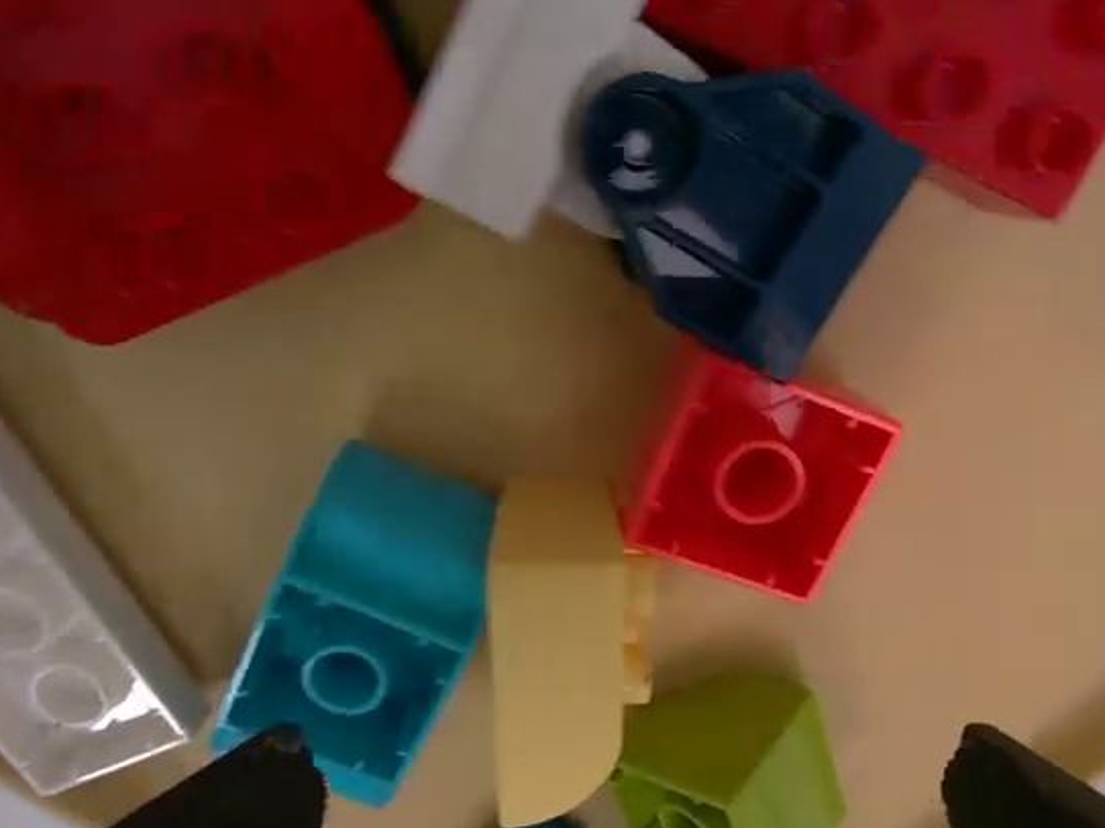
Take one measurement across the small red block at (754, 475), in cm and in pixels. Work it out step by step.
Actual span ≈ 3.3 cm
Endpoints: (656, 443), (859, 511)
Apparent span = √((859 - 656)² + (511 - 443)²) = 214 px
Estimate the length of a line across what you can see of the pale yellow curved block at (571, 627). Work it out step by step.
Actual span ≈ 5.4 cm
Endpoints: (571, 482), (571, 810)
Apparent span = 810 - 482 = 328 px
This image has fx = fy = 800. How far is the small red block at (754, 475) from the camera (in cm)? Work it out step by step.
Distance from the camera = focal length · actual span / apparent span = 800 · 3.3 / 214 = 12.3 cm
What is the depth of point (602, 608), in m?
0.116
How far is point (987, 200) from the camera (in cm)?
11.9
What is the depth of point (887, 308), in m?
0.132
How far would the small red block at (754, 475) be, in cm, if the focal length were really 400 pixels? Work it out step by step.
Distance from the camera = focal length · actual span / apparent span = 400 · 3.3 / 214 = 6.2 cm
